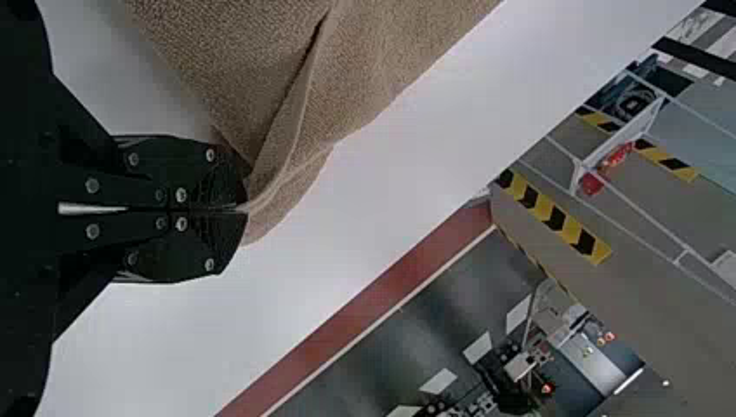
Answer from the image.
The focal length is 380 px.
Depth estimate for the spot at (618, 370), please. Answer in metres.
Around 10.08 metres.
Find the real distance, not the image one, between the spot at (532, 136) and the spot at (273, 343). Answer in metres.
Close to 0.42 metres.
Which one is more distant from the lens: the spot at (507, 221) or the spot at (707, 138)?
The spot at (507, 221) is further.
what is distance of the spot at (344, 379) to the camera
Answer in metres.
It's roughly 3.46 metres from the lens.
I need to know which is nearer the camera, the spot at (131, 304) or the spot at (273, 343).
The spot at (131, 304) is closer.
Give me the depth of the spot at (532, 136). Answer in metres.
0.50 metres.
